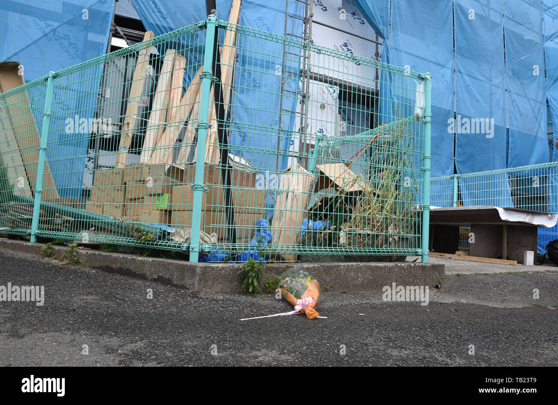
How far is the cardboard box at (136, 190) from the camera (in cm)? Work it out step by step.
Edge pixels: (125, 190), (147, 190)
True size ≈ 18.9 cm
Size in pixels = 147 − 125 = 22 px
Focal length ≈ 400 px
Distance from the camera = focal length × true size / size in pixels = 400 × 18.9 / 22 = 343.6 cm
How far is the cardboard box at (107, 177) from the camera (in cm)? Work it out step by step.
Edge pixels: (94, 177), (123, 177)
True size ≈ 26.9 cm
Size in pixels = 123 − 94 = 29 px
Distance from the camera = focal length × true size / size in pixels = 400 × 26.9 / 29 = 371.0 cm
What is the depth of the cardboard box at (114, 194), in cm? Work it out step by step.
Edge pixels: (100, 187), (124, 187)
True size ≈ 21.9 cm
Size in pixels = 124 − 100 = 24 px
Distance from the camera = focal length × true size / size in pixels = 400 × 21.9 / 24 = 365.0 cm
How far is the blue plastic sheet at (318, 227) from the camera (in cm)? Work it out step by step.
Edge pixels: (301, 232), (332, 223)
True size ≈ 28.7 cm
Size in pixels = √((332 − 301)² + (232 − 223)²) = 32 px
Distance from the camera = focal length × true size / size in pixels = 400 × 28.7 / 32 = 358.8 cm
